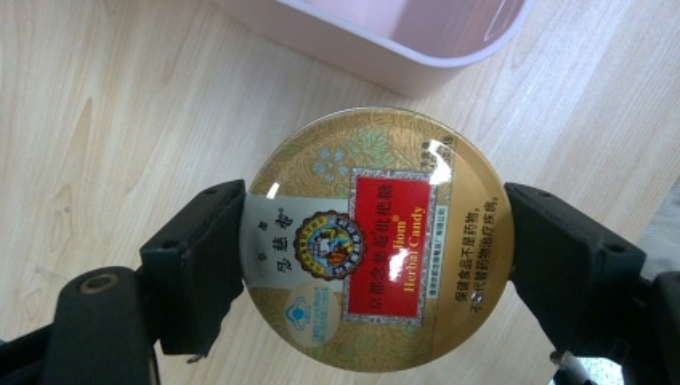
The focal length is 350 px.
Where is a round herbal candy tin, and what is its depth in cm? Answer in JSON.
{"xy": [376, 226], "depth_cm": 8.6}
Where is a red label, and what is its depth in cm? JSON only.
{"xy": [390, 199], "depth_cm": 8.4}
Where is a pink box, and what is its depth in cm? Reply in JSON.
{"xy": [449, 28], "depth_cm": 22.6}
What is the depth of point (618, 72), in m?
0.219
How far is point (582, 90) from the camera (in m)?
0.223
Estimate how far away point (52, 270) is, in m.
0.296
